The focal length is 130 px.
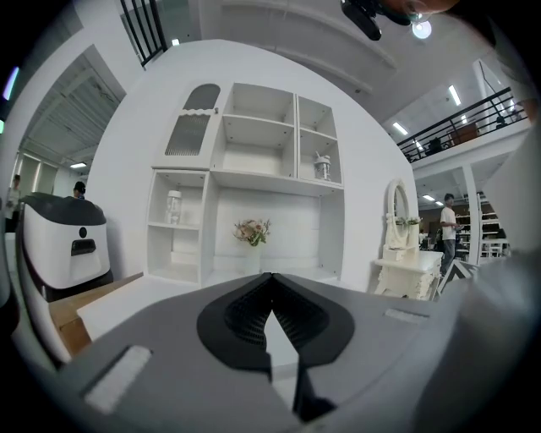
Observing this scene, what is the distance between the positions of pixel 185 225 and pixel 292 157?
1.929 feet

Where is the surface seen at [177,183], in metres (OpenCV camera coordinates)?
(-0.530, -0.173, 0.618)

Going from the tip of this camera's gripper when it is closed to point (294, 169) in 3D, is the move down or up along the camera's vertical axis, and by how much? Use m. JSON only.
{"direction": "up", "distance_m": 0.267}

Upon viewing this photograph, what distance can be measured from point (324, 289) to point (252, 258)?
0.58 metres

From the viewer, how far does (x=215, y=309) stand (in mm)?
52

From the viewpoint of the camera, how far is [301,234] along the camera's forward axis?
0.80 m

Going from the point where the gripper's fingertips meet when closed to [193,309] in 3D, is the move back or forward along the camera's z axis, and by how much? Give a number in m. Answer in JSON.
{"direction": "back", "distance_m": 0.060}

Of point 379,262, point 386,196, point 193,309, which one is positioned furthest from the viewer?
point 386,196

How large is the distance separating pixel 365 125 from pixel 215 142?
1.62 meters

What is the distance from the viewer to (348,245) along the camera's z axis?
0.88 m

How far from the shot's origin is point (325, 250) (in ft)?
2.46

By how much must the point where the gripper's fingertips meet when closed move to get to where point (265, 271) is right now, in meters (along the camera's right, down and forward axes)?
(-0.042, 0.281, 0.605)

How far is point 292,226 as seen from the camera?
796mm

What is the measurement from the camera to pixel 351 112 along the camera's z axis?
1051 mm

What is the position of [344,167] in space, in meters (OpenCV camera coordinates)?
(0.594, -0.381, 0.926)

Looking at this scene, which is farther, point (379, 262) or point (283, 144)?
point (379, 262)

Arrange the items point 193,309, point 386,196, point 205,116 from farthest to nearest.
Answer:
point 386,196, point 205,116, point 193,309

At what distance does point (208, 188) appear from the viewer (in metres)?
0.50

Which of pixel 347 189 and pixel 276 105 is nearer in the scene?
pixel 276 105

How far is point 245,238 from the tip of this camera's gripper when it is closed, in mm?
503

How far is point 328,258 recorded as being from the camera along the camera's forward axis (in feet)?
2.32

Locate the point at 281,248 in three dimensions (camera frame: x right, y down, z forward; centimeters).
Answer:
(5.8, 20.9, 77.1)

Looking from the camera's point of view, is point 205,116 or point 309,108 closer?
point 205,116

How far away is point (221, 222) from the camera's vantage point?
71.3 cm

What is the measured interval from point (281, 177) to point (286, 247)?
437 mm

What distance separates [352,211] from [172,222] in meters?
1.14

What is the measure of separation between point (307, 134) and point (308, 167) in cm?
25.0
